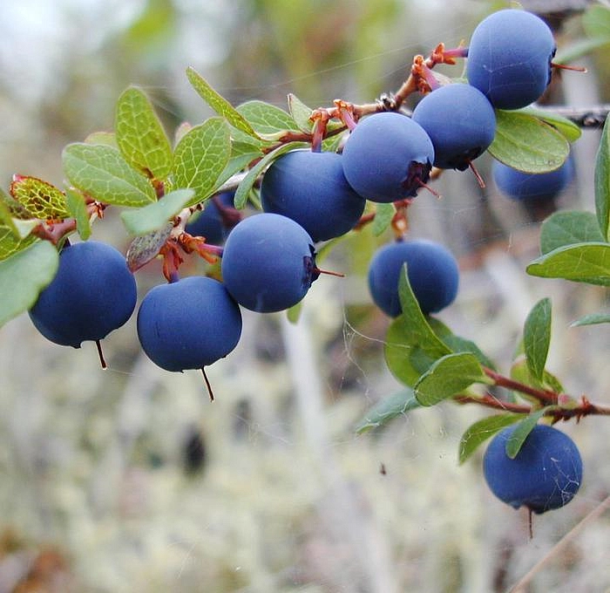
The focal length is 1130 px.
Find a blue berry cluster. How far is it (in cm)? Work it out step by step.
Location: (309, 214)
Edges: (57, 341), (549, 75)
Size in the image = √((549 - 57)² + (341 - 75)²) = 559 px
Physical size ≈ 4.6 cm
Depth = focal length · physical size / size in the image = 1130 · 4.6 / 559 = 9.3 cm
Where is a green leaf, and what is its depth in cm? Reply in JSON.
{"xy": [105, 175], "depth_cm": 8.9}
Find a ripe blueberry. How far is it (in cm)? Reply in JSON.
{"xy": [85, 295], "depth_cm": 8.8}
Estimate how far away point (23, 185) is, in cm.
9.0
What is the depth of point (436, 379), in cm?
10.2
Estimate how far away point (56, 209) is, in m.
0.091
